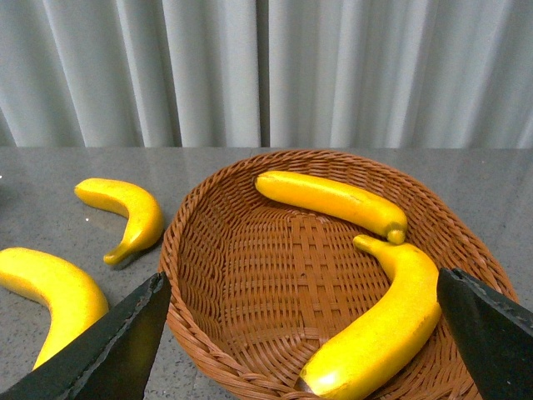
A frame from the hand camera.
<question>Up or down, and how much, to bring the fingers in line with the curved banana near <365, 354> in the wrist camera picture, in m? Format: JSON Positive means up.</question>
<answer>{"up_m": -0.111}</answer>
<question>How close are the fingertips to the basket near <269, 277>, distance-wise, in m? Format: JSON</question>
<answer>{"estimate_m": 0.221}</answer>
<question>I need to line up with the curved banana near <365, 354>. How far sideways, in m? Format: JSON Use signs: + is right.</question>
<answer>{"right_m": 0.052}</answer>
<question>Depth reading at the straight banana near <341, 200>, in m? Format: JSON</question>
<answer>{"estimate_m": 0.370}</answer>
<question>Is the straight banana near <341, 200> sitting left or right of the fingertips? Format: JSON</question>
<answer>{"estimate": "right"}</answer>
